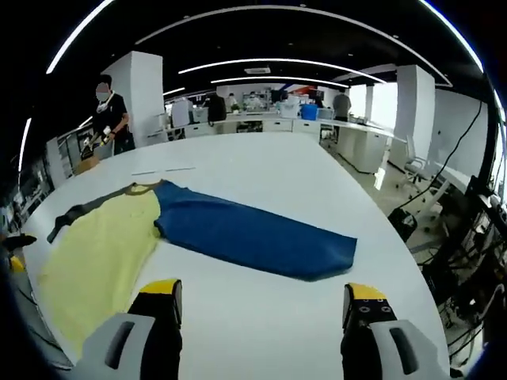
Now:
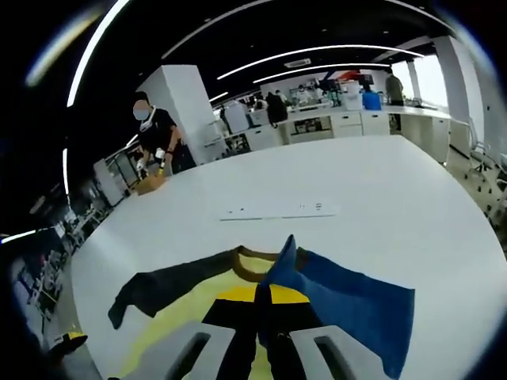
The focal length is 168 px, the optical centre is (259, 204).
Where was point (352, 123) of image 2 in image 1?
[283, 129]
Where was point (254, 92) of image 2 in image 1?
[209, 92]
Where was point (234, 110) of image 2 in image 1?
[180, 105]
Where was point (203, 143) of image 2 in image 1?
[147, 134]
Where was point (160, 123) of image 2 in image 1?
[114, 107]
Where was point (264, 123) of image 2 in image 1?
[203, 121]
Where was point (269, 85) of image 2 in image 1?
[226, 88]
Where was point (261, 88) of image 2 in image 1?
[216, 89]
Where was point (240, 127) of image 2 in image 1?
[182, 122]
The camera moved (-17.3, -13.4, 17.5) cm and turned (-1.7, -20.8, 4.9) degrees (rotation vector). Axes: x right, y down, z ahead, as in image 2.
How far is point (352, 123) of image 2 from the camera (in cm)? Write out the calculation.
Match in image 1: (283, 129)
Lens distortion: too large to triangulate
Estimated depth ≈ 164.0 cm
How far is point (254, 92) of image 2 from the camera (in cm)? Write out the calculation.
Match in image 1: (209, 92)
Lens distortion: too large to triangulate
Estimated depth ≈ 491.2 cm
